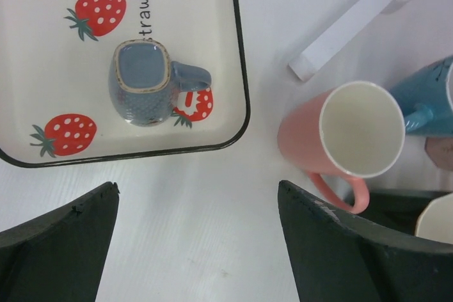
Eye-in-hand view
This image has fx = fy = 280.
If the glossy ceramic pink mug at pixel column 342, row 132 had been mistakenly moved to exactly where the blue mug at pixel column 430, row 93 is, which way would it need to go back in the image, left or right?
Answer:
left
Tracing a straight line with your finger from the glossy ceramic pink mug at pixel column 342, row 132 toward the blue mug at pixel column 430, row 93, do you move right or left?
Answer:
right
